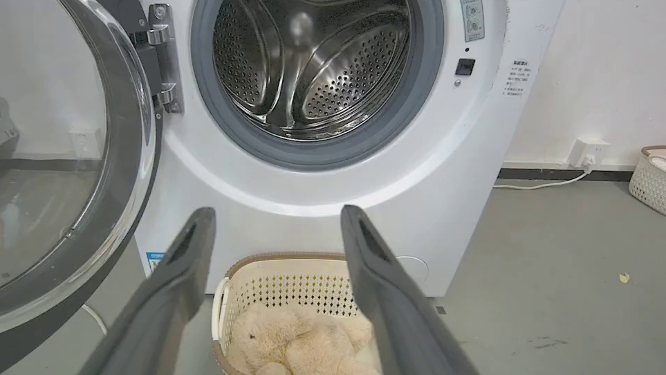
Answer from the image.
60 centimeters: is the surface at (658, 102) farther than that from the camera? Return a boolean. True
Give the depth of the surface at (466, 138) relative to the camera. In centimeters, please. 53.0
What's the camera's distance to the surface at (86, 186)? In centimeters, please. 33.3
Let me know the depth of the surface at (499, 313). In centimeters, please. 75.1
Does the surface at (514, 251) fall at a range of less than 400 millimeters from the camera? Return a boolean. False
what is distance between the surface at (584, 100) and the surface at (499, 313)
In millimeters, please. 783
